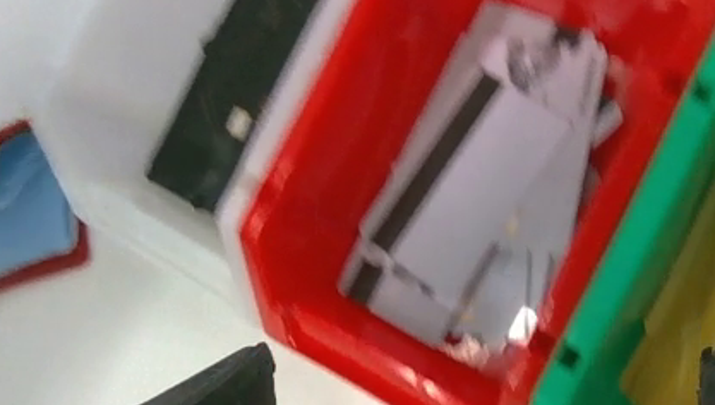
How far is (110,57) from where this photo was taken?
0.347 metres

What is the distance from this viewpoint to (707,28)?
0.707 ft

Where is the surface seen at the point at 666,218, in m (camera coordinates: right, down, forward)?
(0.094, 0.004, 0.214)

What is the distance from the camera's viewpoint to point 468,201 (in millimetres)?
299

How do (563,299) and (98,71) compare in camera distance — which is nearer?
(563,299)

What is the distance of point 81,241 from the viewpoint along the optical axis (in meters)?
0.412

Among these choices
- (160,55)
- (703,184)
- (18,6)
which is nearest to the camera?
(703,184)

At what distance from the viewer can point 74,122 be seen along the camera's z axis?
0.346 m

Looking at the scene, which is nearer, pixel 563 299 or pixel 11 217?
pixel 563 299

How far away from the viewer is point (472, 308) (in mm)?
295

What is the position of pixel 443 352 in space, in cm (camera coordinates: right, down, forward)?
(3.5, 6.0, 29.3)

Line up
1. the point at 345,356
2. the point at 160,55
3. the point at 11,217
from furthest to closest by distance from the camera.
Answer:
the point at 11,217 > the point at 160,55 > the point at 345,356

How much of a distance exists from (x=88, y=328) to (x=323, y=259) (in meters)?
0.159

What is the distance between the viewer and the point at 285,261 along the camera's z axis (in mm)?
290

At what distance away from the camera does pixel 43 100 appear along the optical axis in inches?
13.15

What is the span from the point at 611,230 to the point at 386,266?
0.115m

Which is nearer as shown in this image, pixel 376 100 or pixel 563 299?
pixel 563 299

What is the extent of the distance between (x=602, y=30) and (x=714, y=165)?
0.067 m

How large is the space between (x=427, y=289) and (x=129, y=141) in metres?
0.164

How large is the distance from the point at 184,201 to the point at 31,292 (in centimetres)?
11.5

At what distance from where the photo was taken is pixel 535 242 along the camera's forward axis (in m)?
0.283

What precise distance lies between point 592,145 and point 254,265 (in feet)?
0.449

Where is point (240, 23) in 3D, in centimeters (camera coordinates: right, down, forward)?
(-5.2, -8.3, 37.4)
